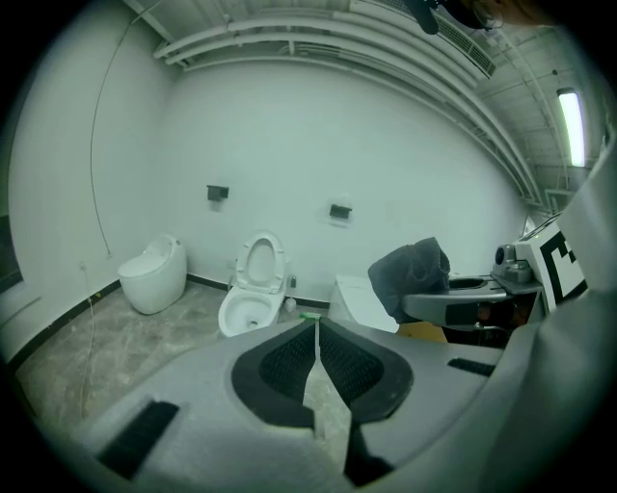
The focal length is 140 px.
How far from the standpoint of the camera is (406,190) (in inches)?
49.62

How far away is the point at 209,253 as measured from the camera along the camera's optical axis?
135.8 centimetres

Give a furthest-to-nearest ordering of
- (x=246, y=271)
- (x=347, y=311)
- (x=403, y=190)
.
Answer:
(x=403, y=190) > (x=246, y=271) > (x=347, y=311)

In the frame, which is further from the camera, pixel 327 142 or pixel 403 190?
pixel 403 190

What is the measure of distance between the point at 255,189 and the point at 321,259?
2.970 feet

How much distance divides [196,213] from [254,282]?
3.230ft

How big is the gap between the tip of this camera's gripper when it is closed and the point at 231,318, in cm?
102.4

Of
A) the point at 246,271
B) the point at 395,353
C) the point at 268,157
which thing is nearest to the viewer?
the point at 395,353

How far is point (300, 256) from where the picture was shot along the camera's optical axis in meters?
1.407

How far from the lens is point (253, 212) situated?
127.3cm

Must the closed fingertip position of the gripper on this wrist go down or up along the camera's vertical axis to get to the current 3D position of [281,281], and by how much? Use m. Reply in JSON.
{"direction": "down", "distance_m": 0.213}

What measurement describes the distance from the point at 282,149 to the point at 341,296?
1.327 metres

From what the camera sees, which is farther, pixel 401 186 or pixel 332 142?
pixel 401 186

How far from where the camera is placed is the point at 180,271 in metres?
1.084

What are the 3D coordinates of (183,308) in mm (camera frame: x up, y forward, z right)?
(-580, 1032, -1210)

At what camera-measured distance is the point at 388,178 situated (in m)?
1.230

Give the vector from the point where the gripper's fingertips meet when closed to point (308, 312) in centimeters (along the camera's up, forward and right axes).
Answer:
(-65.1, 136.6, -5.7)

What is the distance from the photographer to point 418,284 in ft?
0.407

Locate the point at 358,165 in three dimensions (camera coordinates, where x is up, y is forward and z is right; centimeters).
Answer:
(74.2, 119.5, 40.4)

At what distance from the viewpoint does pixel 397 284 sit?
5.50 inches

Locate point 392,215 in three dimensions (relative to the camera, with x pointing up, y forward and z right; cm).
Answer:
(31.2, 132.7, 78.3)

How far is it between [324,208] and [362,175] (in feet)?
1.545

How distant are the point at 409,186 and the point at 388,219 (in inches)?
16.20

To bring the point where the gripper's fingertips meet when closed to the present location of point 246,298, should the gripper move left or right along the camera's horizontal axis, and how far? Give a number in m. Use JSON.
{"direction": "left", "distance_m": 0.489}

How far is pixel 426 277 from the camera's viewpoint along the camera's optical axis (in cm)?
11.9

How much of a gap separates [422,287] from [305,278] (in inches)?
54.90

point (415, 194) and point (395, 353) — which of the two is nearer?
point (395, 353)
